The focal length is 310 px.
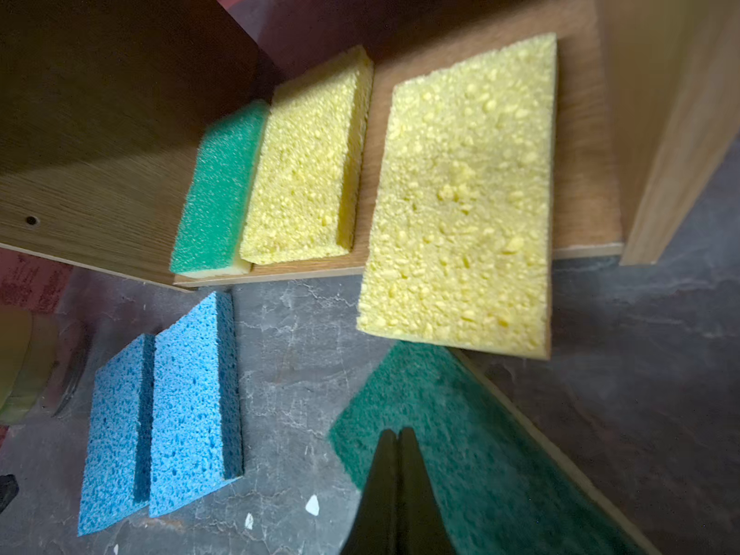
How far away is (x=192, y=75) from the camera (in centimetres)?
28.0

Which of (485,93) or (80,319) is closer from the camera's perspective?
(485,93)

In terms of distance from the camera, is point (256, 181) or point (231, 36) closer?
point (256, 181)

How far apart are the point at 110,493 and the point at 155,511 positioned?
0.06 m

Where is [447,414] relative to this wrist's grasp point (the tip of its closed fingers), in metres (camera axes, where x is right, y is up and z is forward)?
(0.025, -0.002, 0.027)

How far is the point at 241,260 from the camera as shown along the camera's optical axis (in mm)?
206

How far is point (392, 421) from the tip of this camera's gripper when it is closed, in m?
0.04

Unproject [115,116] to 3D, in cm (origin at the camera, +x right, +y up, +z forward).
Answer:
(-18.4, 11.0, 23.7)

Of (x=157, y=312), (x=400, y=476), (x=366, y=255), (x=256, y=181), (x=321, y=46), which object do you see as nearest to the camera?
(x=400, y=476)

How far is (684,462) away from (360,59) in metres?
0.23

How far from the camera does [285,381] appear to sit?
200mm

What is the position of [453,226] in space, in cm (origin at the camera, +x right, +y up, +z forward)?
(3.4, 1.9, 12.4)

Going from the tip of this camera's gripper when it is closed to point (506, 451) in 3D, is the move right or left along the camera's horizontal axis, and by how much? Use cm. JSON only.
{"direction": "right", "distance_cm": 4.3}

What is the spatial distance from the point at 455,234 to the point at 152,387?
0.894 feet

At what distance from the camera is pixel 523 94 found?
4.74 inches

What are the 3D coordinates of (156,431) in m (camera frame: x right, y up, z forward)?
(-0.150, -0.102, 0.234)

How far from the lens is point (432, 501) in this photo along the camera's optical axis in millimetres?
67

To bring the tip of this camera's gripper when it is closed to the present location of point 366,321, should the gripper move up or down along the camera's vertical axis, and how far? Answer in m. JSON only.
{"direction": "up", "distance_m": 0.031}

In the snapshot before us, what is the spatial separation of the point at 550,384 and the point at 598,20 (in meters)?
0.14

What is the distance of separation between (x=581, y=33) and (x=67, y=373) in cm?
51.1

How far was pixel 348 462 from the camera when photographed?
0.14 meters

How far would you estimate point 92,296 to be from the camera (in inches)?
16.08

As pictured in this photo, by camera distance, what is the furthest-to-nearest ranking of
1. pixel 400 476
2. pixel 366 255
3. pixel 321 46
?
pixel 321 46 → pixel 366 255 → pixel 400 476

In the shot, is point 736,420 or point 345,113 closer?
point 736,420

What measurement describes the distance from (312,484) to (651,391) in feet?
0.52

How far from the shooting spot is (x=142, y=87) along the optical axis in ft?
0.82

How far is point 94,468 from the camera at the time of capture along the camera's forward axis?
0.26 meters
